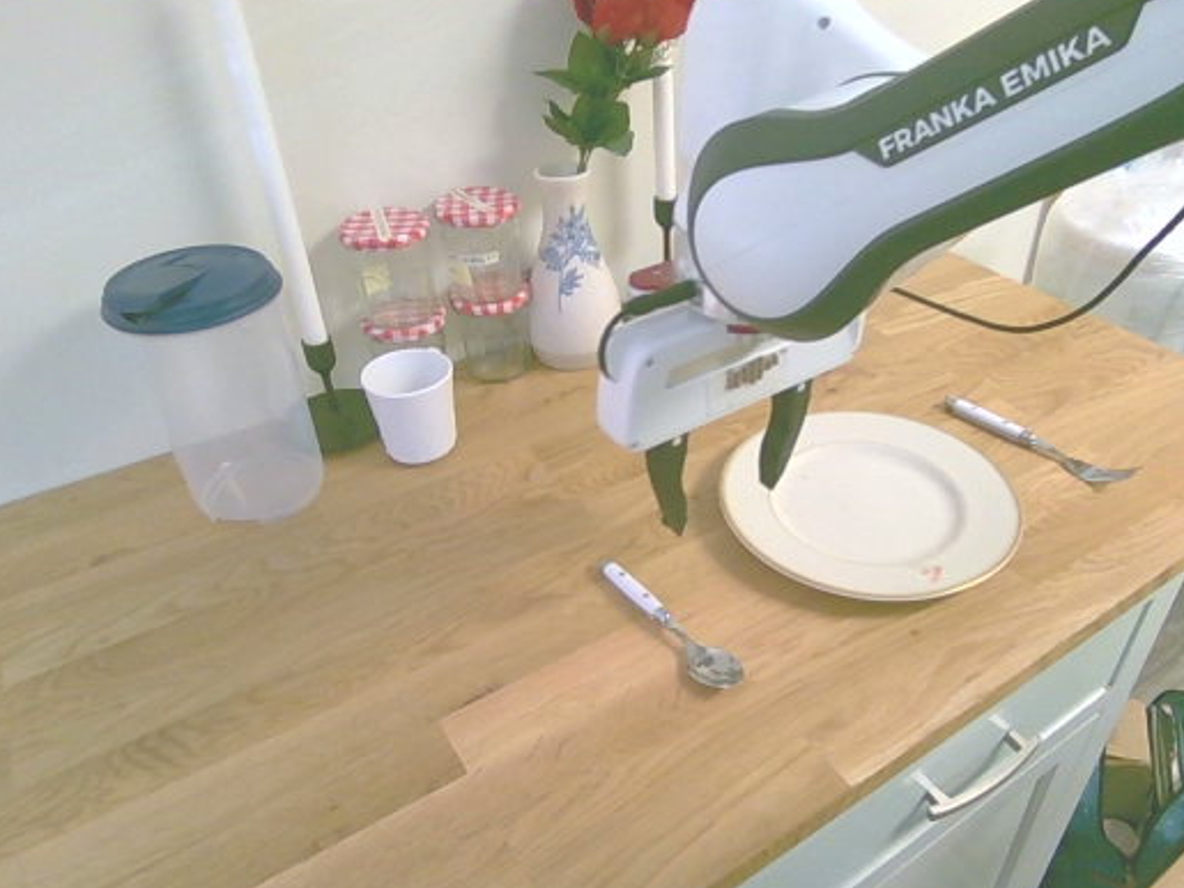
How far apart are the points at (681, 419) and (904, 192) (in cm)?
25.0
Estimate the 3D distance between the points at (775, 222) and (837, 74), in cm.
12.2
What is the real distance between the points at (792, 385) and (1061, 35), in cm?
34.4
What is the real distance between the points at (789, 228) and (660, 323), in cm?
17.4
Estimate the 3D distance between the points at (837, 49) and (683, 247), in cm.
13.4
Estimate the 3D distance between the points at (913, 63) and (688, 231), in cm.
14.5
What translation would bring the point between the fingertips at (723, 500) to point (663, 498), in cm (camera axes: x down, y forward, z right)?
-0.3, -3.2, -4.4
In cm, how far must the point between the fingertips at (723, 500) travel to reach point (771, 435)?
5.9
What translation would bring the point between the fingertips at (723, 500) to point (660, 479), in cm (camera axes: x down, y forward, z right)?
-1.6, -4.6, -4.6
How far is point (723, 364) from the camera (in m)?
0.56
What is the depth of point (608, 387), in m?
0.54
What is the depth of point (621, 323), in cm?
51.6
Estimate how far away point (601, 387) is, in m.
0.55
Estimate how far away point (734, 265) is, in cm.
38.5
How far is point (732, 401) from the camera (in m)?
0.58
